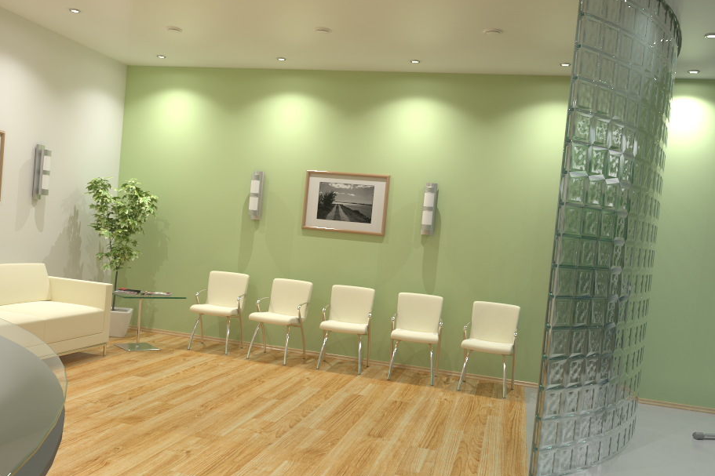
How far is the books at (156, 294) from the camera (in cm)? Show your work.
Edges: (138, 293), (170, 295)
True size ≈ 36.0 cm
Size in the image = √((170 - 138)² + (295 - 293)²) = 32 px
Focal length ≈ 700 px
Distance from the camera = focal length · true size / size in the image = 700 · 36.0 / 32 = 787.5 cm
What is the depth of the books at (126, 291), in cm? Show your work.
Edges: (115, 290), (141, 292)
True size ≈ 28.0 cm
Size in the image = √((141 - 115)² + (292 - 290)²) = 26 px
Distance from the camera = focal length · true size / size in the image = 700 · 28.0 / 26 = 753.8 cm
